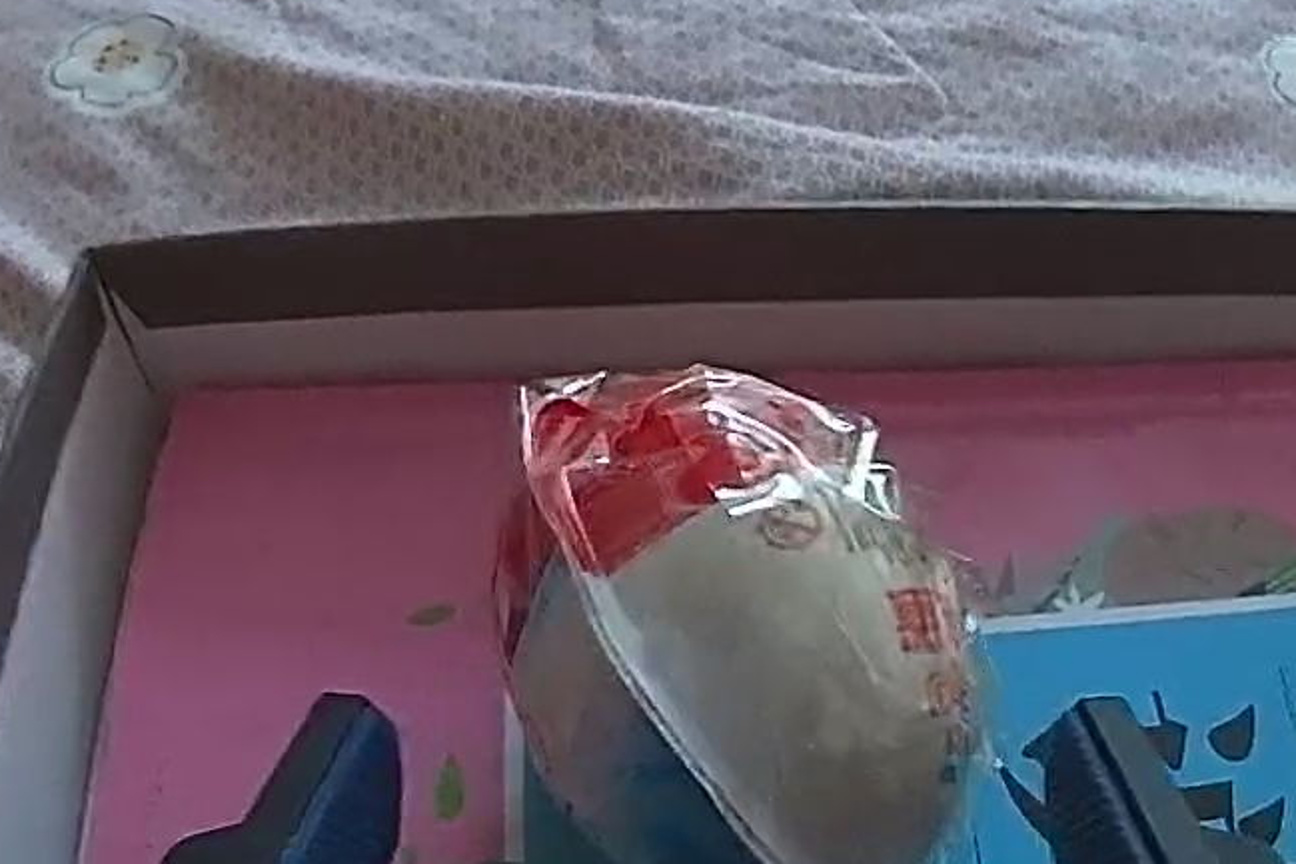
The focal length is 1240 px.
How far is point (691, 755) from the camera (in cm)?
11.3
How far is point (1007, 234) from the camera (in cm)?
19.2
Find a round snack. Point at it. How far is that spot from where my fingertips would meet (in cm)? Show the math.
Where the fingertips would meet: at (732, 718), depth ≈ 13.1 cm
Round snack: at (755, 647), depth ≈ 11.8 cm
Ahead = object depth − fingertip depth = 11.8 − 13.1 = -1.3 cm
Right of the fingertips ≈ 0.2 cm
Down from the fingertips ≈ -1.1 cm
Total distance = √(ahead² + right² + down²) = √((-1.3)² + 0.2² + (-1.1)²) = 1.7 cm
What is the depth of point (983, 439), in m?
0.193
